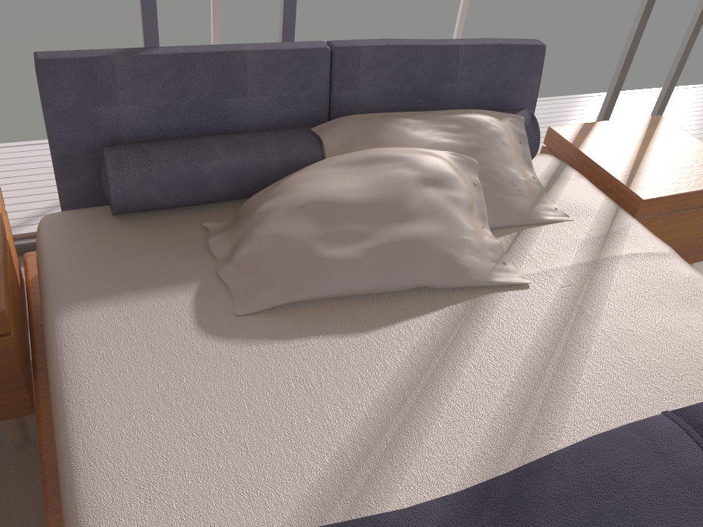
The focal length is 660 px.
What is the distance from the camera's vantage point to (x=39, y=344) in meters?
1.82

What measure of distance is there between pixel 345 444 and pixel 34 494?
992 mm

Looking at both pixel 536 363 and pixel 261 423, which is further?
pixel 536 363

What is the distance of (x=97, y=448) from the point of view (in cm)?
129

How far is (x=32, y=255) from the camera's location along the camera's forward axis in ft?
6.91

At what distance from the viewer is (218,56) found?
1.91m

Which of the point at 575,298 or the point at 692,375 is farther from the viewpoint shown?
the point at 575,298

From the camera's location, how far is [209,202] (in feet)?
6.37

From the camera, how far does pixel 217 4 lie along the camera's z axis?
2992 millimetres

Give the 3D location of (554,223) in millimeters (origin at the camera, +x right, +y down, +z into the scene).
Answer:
(652, -128, 2115)

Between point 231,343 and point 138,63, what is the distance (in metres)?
0.85

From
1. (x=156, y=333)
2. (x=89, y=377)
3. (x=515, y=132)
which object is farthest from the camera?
(x=515, y=132)

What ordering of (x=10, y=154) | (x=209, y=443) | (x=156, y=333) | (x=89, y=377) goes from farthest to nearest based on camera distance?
(x=10, y=154) → (x=156, y=333) → (x=89, y=377) → (x=209, y=443)

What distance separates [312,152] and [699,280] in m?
1.22

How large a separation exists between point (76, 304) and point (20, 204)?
1.33 m

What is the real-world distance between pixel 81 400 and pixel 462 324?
0.91 m

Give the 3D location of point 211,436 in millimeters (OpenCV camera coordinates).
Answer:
(-283, 351, 1343)

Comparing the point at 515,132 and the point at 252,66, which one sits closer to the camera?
the point at 252,66

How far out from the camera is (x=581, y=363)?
5.35 feet

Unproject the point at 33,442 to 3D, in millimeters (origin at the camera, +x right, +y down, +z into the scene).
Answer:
(-926, 521, 1932)

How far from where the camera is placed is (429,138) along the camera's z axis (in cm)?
204

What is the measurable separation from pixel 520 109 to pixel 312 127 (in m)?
0.80

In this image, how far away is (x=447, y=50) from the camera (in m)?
2.21
